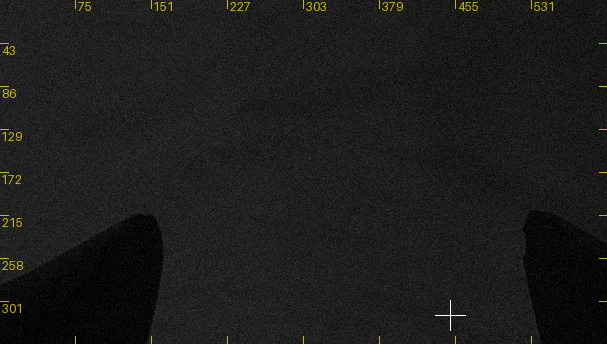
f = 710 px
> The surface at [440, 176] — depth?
262 millimetres
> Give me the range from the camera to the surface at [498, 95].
242 millimetres
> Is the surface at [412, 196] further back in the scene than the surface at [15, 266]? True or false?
false
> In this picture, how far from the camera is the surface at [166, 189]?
352 millimetres
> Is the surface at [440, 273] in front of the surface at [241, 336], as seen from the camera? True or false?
true
